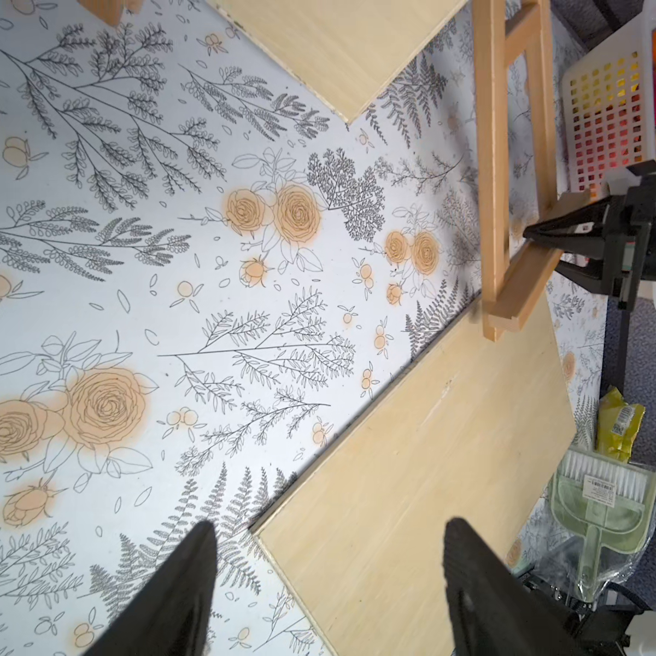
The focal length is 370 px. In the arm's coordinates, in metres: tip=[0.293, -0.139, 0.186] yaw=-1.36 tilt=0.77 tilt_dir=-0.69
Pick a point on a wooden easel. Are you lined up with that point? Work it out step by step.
Wooden easel: at (512, 281)
Spot straight below the gripper: (163, 408)
Error right in the picture: about 0.313 m
Error up in the picture: about 0.086 m
Picture right, in the arm's axes = (cos(yaw), sin(yaw)) = (cos(-1.36), sin(-1.36)) = (0.209, -0.978)
Picture up, in the arm's axes = (-sin(yaw), cos(yaw)) = (0.978, 0.209)
Move = error right * picture right + error up * picture up = 0.313 * (0.209, -0.978) + 0.086 * (0.978, 0.209) = (0.150, -0.288) m
Target = tip + move = (0.293, -0.139) + (0.150, -0.288) = (0.443, -0.427) m
Length of the move = sqrt(0.150^2 + (-0.288)^2) = 0.325 m
Lined up (within 0.02 m)? 0.325 >= 0.02, so no
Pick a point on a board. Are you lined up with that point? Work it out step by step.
Board: at (454, 447)
Spot straight below the gripper: (163, 408)
Error right in the picture: about 0.292 m
Error up in the picture: about -0.078 m
Picture right, in the arm's axes = (cos(yaw), sin(yaw)) = (cos(-1.36), sin(-1.36)) = (0.209, -0.978)
Picture up, in the arm's axes = (-sin(yaw), cos(yaw)) = (0.978, 0.209)
Move = error right * picture right + error up * picture up = 0.292 * (0.209, -0.978) + (-0.078) * (0.978, 0.209) = (-0.015, -0.302) m
Target = tip + move = (0.293, -0.139) + (-0.015, -0.302) = (0.278, -0.441) m
Length of the move = sqrt((-0.015)^2 + (-0.302)^2) = 0.302 m
Lined up (within 0.02 m)? 0.302 >= 0.02, so no
